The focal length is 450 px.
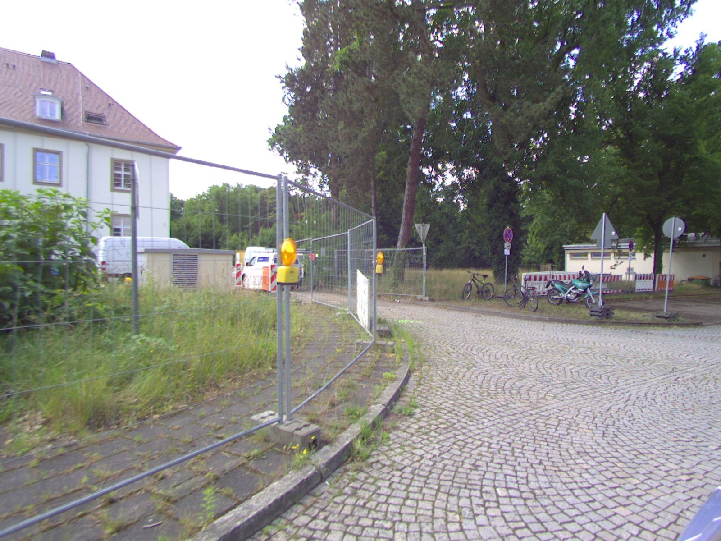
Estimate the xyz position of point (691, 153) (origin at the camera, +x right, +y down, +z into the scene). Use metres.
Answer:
(16.91, -5.76, 22.30)

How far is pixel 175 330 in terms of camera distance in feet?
19.1

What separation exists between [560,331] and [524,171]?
39.9 ft

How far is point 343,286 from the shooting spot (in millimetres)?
22076

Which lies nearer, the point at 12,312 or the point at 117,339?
the point at 117,339

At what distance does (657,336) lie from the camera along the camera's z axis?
32.5ft

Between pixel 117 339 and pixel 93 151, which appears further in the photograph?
pixel 93 151

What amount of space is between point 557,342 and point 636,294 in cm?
1716

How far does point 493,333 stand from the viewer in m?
9.24

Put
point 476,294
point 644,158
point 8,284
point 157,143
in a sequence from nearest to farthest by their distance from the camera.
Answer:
point 157,143 → point 8,284 → point 476,294 → point 644,158

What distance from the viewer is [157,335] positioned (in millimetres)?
4930

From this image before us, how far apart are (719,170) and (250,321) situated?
2592 cm

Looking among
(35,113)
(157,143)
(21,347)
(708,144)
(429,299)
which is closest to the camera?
(35,113)

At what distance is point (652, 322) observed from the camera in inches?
492

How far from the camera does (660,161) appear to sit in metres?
23.6

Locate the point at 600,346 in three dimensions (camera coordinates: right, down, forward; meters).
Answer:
(4.48, 1.36, 8.26)

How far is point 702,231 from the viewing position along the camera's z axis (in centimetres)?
3766

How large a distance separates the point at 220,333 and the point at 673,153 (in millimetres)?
29073

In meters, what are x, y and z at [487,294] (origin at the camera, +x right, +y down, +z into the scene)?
(5.27, 0.96, 18.34)

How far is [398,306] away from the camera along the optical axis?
14.1 metres

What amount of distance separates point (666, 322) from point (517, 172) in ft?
36.3

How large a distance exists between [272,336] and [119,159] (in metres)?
29.9

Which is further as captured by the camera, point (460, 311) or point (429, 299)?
point (429, 299)
